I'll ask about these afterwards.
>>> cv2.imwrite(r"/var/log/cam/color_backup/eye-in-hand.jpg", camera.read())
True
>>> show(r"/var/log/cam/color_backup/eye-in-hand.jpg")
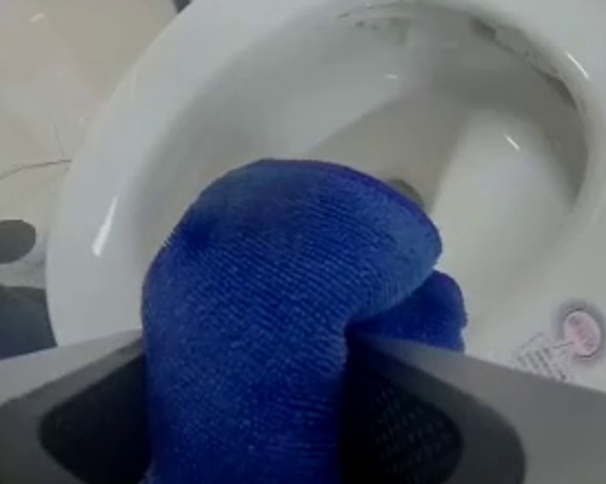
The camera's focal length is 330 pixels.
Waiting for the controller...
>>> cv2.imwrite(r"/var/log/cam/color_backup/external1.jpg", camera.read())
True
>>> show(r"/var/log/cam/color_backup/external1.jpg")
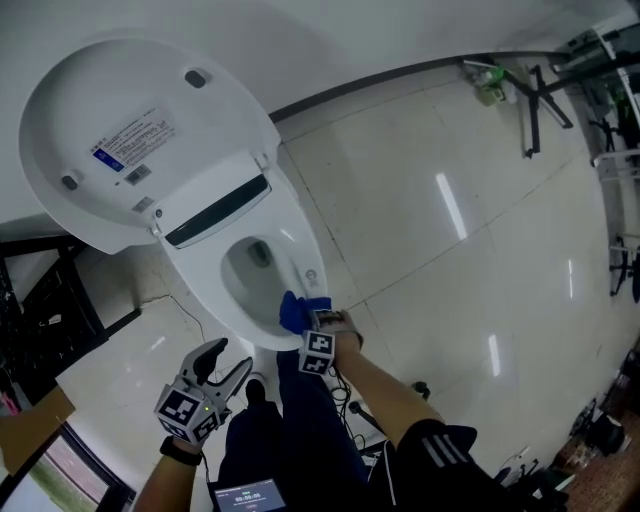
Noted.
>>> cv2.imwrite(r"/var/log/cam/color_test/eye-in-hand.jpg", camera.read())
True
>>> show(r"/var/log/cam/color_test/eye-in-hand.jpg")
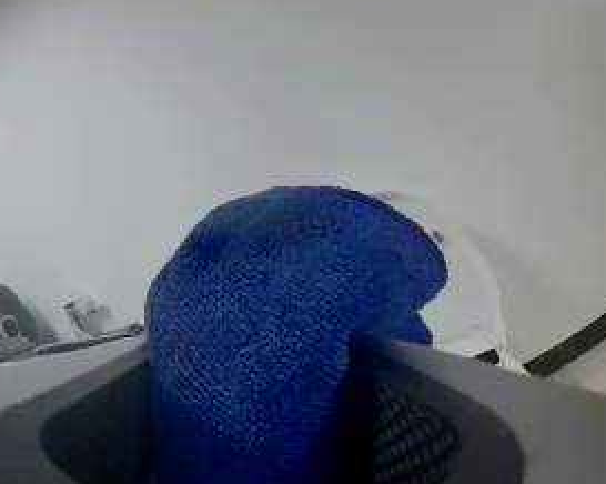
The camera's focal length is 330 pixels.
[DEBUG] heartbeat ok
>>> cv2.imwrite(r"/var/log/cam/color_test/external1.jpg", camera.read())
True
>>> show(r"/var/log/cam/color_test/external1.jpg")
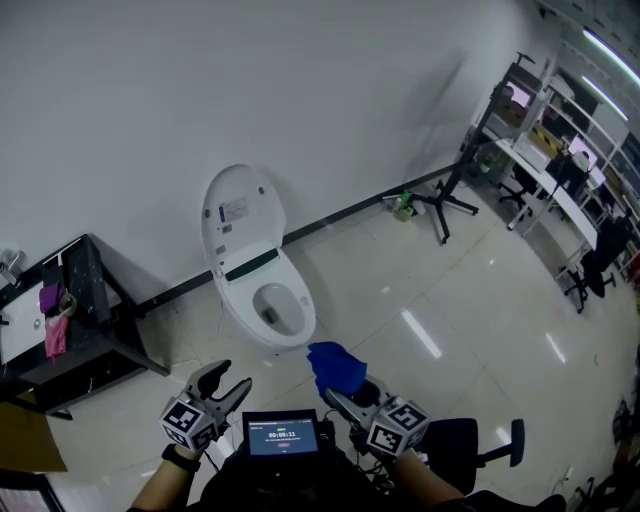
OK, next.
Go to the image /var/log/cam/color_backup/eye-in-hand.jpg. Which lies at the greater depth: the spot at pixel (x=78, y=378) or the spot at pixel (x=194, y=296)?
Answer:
the spot at pixel (x=194, y=296)
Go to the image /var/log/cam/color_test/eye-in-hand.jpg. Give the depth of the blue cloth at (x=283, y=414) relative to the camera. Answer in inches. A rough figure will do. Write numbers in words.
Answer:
four inches
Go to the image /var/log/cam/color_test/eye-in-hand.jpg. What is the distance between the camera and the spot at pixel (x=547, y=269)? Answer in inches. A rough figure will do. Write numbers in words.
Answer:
forty-six inches
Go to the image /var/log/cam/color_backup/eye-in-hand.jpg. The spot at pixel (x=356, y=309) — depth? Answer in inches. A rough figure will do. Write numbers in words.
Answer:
four inches
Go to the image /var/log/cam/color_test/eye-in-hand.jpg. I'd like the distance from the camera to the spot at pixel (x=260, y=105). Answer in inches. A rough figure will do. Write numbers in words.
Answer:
thirty-nine inches
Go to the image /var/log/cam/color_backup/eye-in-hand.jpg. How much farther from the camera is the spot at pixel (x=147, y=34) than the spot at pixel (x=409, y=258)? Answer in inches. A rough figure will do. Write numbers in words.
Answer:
forty-two inches
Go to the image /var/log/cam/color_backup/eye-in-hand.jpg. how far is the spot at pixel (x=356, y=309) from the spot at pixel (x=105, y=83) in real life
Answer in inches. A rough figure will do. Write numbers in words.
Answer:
fifty-seven inches
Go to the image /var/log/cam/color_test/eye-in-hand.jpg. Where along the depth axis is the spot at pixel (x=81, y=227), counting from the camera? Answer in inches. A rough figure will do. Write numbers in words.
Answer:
forty-three inches
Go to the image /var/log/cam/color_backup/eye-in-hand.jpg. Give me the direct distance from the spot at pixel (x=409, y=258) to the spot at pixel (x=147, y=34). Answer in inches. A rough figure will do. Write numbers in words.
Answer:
sixty-two inches
